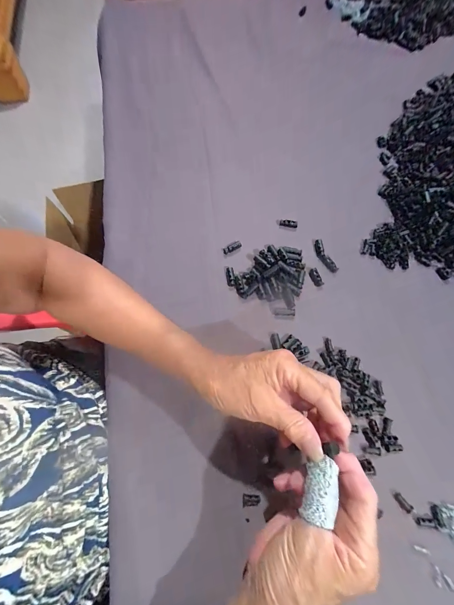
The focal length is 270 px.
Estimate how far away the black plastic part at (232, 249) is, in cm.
36.5
